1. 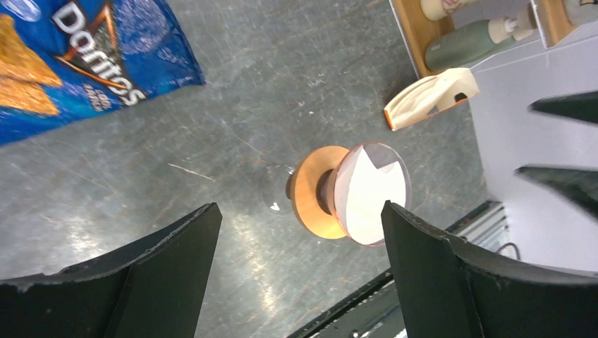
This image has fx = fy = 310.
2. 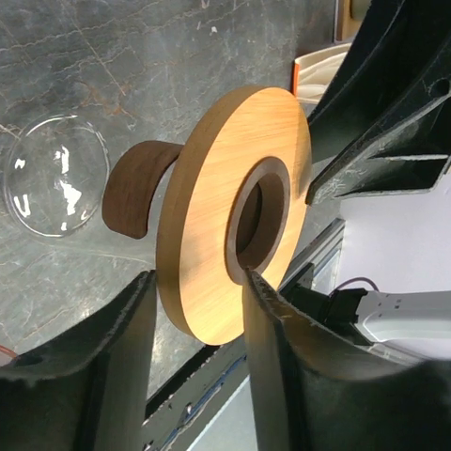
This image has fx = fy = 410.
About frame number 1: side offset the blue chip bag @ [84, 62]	Left 26 centimetres.
